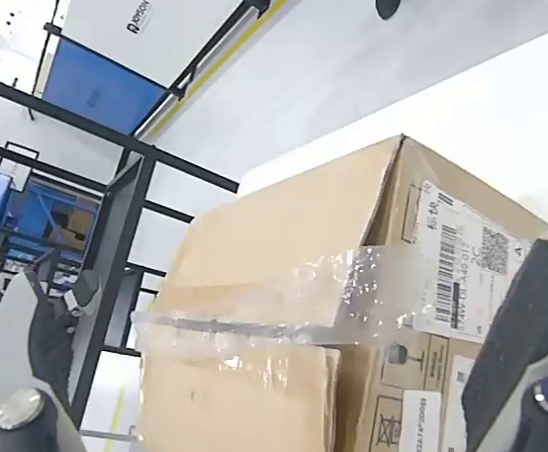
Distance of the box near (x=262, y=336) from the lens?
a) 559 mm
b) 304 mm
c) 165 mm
b)
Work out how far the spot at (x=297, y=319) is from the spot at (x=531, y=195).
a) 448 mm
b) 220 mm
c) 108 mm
b)
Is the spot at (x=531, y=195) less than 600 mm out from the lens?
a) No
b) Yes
b)
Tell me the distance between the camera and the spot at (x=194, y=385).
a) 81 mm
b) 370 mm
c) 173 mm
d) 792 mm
b)
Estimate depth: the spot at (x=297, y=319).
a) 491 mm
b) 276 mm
b)
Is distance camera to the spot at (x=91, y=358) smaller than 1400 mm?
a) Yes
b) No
a)
